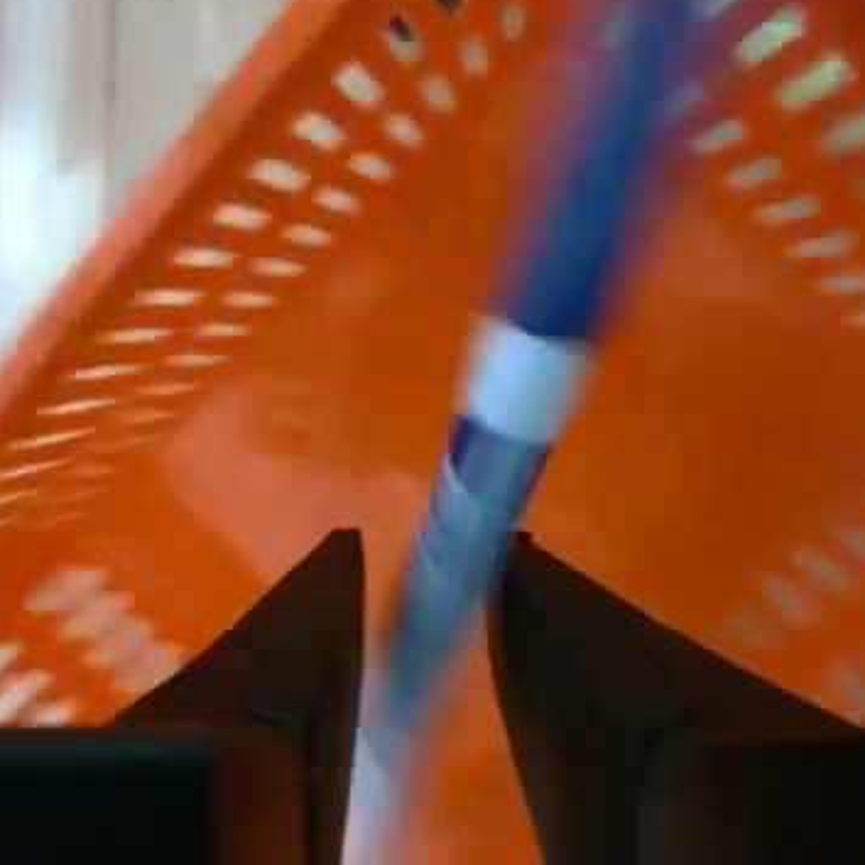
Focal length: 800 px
Question: If I pad the canvas so the orange basket at (844, 461) ends up centred, which side needs the extra padding, right or left?
Answer: right

Question: Hooking the orange basket at (844, 461) and towing it leftward across the picture would take it which way, away from the centre or toward the centre?
Answer: toward the centre

